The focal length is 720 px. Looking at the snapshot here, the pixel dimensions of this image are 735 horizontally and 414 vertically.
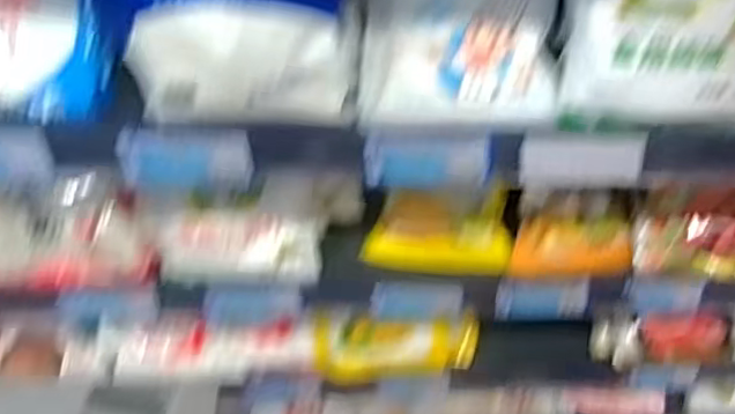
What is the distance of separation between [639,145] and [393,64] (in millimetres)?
179

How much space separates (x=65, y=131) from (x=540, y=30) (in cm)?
31.9

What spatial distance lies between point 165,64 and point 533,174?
243 mm

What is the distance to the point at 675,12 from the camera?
0.406 metres

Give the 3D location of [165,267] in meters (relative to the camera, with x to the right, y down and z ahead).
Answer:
(-0.170, 0.052, 0.708)

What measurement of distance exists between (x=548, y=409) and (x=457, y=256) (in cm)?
44.7

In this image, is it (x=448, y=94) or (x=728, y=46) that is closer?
(x=728, y=46)

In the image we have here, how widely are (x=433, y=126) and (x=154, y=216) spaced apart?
0.986 ft

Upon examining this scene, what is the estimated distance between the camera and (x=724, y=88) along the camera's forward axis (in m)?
0.432

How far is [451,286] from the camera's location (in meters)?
0.690

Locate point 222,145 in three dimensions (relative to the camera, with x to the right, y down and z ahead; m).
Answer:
(-0.092, -0.043, 0.523)

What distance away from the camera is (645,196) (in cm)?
63.7

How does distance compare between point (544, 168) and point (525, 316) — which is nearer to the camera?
point (544, 168)

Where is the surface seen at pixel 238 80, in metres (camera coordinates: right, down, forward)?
(-0.074, -0.079, 0.471)

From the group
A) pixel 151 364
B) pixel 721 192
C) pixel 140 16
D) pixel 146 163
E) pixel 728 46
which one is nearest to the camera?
pixel 728 46

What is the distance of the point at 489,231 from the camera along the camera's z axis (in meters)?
0.677

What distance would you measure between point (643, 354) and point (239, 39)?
0.612m

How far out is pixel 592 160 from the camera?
48.8 cm

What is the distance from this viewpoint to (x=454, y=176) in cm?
50.6

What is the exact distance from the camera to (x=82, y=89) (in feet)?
1.703

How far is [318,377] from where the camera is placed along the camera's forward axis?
2.911ft

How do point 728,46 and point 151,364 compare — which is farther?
point 151,364

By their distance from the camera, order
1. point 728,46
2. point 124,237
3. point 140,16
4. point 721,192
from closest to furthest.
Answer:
point 728,46 < point 140,16 < point 721,192 < point 124,237
